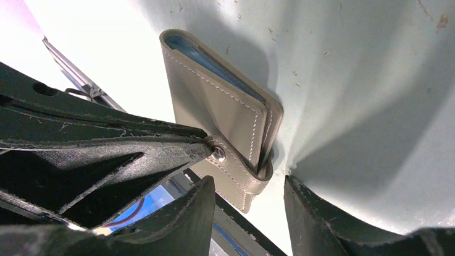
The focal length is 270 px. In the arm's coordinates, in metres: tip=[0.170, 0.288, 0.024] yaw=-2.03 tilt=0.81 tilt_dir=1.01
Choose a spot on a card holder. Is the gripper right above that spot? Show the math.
Card holder: at (222, 105)
Going straight down, the gripper lands at: (250, 180)
Offset right in the image ~ -0.017 m
Offset up in the image ~ 0.043 m
Image right, in the arm's axes = (cos(yaw), sin(yaw)) = (cos(-2.03), sin(-2.03)) = (-0.443, -0.896)
Image up, in the arm's axes = (-sin(yaw), cos(yaw)) = (0.896, -0.443)
Move = offset right * image right + offset up * image up = -0.017 * (-0.443, -0.896) + 0.043 * (0.896, -0.443) = (0.046, -0.004) m
New position = tip + move = (0.170, 0.288) + (0.046, -0.004) = (0.216, 0.284) m
Length of the move = sqrt(0.046**2 + (-0.004)**2) = 0.046 m
Lined up (within 0.02 m)? 0.046 >= 0.02, so no
